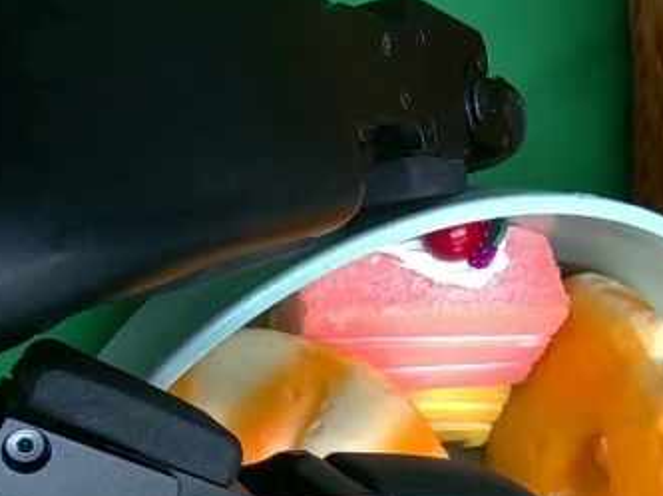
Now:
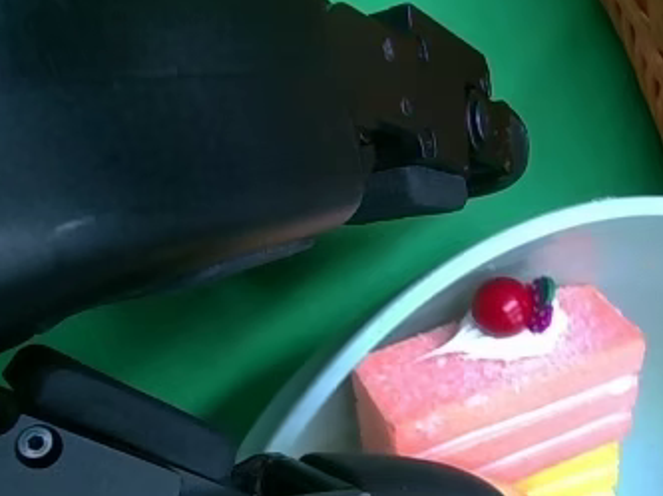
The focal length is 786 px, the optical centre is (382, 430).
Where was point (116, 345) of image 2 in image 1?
hidden
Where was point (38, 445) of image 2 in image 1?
on the gripper
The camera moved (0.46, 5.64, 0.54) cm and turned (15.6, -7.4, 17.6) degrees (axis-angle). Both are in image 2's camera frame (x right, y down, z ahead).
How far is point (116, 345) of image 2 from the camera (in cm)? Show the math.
In image 1: hidden, so can't triangulate
Depth by eye ≈ 19.6 cm
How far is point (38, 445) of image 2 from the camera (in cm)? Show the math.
In image 1: it moves with the camera, so can't triangulate
Depth by eye ≈ 9.7 cm
